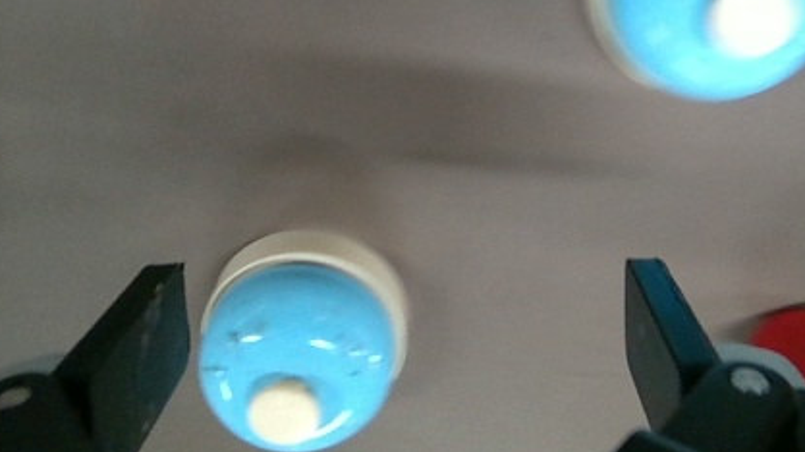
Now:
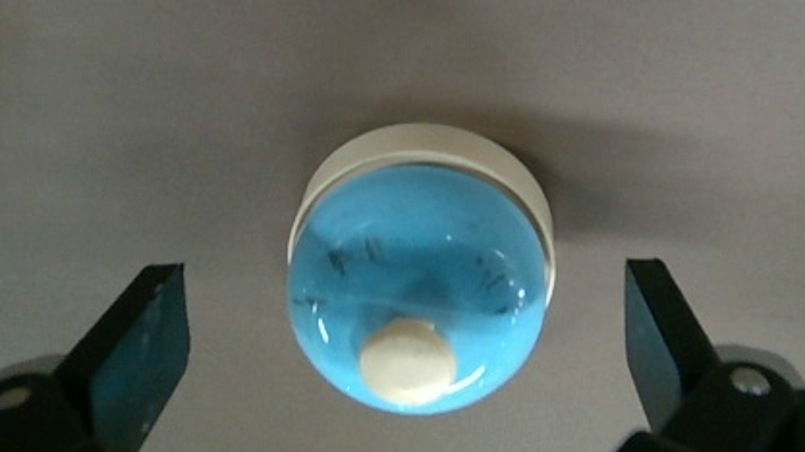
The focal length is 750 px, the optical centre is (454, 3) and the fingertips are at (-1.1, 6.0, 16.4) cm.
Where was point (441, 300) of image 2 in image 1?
[310, 366]
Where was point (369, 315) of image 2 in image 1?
[258, 378]
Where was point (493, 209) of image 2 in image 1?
[351, 297]
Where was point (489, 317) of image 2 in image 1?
[345, 379]
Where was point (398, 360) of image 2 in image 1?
[277, 412]
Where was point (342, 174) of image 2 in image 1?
[242, 272]
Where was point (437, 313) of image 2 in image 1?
[307, 376]
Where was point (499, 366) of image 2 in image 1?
[353, 416]
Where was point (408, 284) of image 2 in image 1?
[286, 354]
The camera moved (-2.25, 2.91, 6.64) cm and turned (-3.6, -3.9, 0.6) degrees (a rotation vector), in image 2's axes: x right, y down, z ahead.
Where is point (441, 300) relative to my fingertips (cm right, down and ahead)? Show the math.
In image 1: (310, 366)
Lens distortion: small
Without the rotation = (310, 366) rotated by (3.6, 3.9, -0.6) degrees = (369, 307)
Shift in x = 369 - 441 = -72 px
Pixels from centre = 369 - 454 = -85 px
Depth = (focal length * move right - pixels from centre * move ahead) / shift = (750 * (-2.25) - (-85) * 6.64) / (-72) = (-1687.5 - (-564.4)) / (-72) = -1123.1 / (-72) = 15.6 cm
Right of the camera = (x - centre x) * depth / focal length = (441 - 454) * 15.6 / 750 = -0.3 cm
Down from the camera = (y - centre y) * depth / focal length = (300 - 3) * 15.6 / 750 = 6.2 cm
Offset = (right, down, depth) - fingertips = (-0.3, 6.2, 15.6) - (-1.1, 6.0, 16.4) = (0.8, 0.2, -0.8) cm
Between the fingers? yes
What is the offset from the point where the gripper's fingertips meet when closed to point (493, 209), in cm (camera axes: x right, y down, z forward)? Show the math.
In image 1: (351, 297)
Lens distortion: small
Without the rotation = (351, 297) rotated by (3.6, 3.9, -0.6) degrees = (407, 243)
Shift in x = 407 - 493 = -86 px
Pixels from centre = 407 - 454 = -47 px
Depth = (focal length * move right - pixels from centre * move ahead) / shift = (750 * (-2.25) - (-47) * 6.64) / (-86) = (-1687.5 - (-312.08)) / (-86) = -1375.42 / (-86) = 16.0 cm
Right of the camera = (x - centre x) * depth / focal length = (493 - 454) * 16.0 / 750 = 0.8 cm
Down from the camera = (y - centre y) * depth / focal length = (209 - 3) * 16.0 / 750 = 4.4 cm
Offset = (right, down, depth) - fingertips = (0.8, 4.4, 16.0) - (-1.1, 6.0, 16.4) = (1.9, -1.6, -0.4) cm
Between the fingers? maybe
